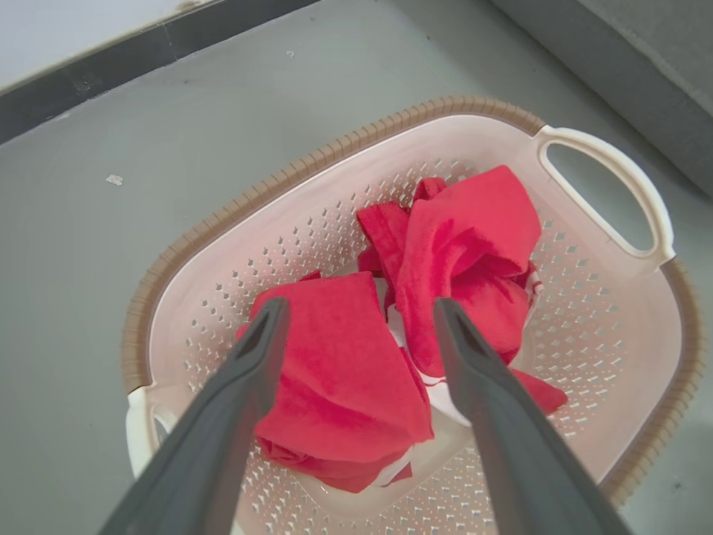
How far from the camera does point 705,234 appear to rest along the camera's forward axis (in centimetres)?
39.1

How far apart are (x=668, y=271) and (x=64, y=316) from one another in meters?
0.449

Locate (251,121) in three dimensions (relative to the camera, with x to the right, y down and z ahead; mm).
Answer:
(-120, -168, 417)

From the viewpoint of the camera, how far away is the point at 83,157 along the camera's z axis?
37.5 cm

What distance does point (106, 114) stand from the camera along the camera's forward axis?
39.7 cm

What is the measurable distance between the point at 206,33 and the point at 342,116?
18.7 cm

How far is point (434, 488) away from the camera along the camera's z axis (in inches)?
10.44

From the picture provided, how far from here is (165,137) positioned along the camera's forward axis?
0.395 meters

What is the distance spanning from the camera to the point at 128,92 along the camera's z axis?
0.411 metres

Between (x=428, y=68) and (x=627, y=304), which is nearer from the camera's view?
(x=627, y=304)

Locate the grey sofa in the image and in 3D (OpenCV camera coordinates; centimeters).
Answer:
(711,90), at (31.2, -15.6, 29.0)

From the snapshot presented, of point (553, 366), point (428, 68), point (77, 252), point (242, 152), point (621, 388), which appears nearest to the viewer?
point (621, 388)

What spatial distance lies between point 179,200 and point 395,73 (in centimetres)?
31.5

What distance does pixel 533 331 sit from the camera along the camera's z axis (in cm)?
29.6

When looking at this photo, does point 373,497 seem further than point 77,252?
No

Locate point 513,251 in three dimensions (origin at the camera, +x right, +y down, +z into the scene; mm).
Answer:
(84, -8, 192)

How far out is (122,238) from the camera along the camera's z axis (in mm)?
348

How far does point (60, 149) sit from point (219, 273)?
295mm
